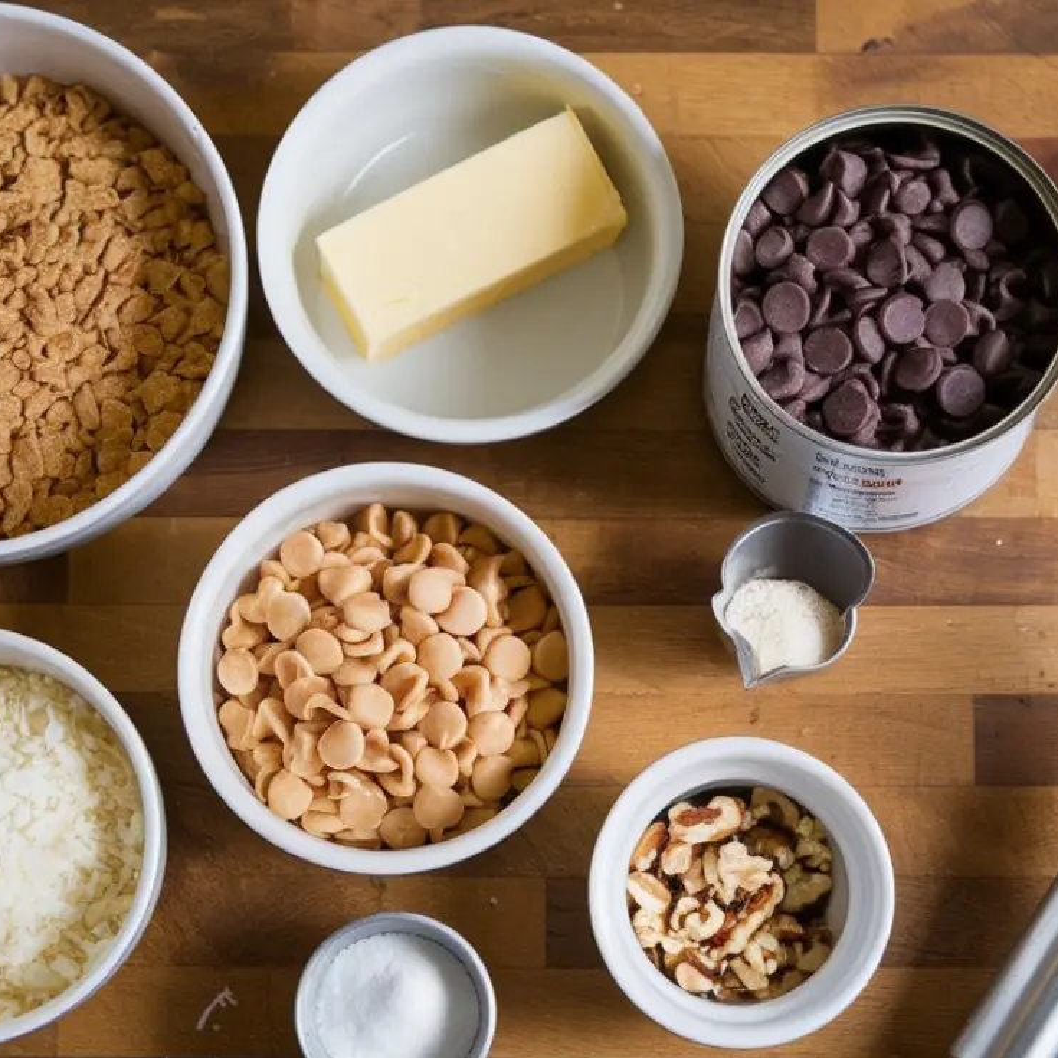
Estimate how far from the lens point (1019, 48) is. Round it.
0.77 metres
What's the 3D distance the metal can at (851, 467) to the can of chocolate chips at (888, 314)? Round it.
0.05 metres
Range to the metal can at (851, 467)? Round it.
0.68 metres
